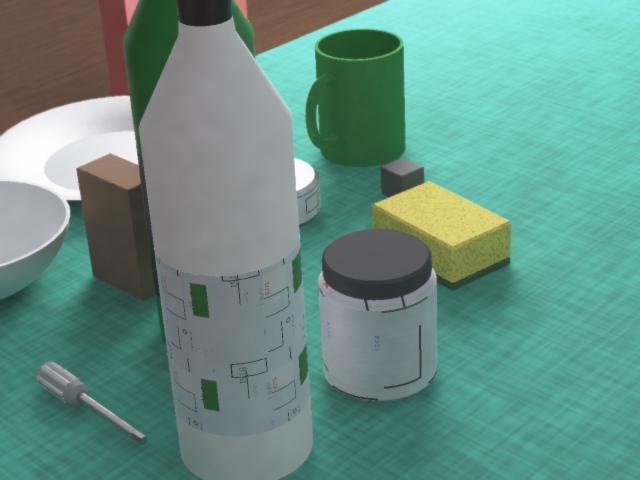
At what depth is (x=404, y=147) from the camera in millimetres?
1241

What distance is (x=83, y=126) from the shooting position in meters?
1.31

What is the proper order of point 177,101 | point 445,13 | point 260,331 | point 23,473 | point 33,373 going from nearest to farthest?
point 177,101 < point 260,331 < point 23,473 < point 33,373 < point 445,13

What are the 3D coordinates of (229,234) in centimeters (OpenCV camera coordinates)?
(-5.1, -0.3, 73.9)

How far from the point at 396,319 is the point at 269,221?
0.496ft

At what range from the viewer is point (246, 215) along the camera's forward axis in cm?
73.7

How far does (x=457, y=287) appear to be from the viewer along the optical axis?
1.02 m

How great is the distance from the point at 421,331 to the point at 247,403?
0.14m

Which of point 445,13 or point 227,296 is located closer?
point 227,296

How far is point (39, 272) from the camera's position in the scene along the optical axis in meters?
1.03

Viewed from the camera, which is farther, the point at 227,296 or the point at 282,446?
the point at 282,446

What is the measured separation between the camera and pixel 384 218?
41.74 inches

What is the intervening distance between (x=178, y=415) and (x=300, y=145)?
0.49 metres

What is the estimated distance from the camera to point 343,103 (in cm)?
119.1

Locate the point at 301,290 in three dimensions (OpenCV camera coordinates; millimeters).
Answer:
(-11, 31, 799)

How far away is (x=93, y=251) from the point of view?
105.1cm

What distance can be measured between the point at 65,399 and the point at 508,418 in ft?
0.99
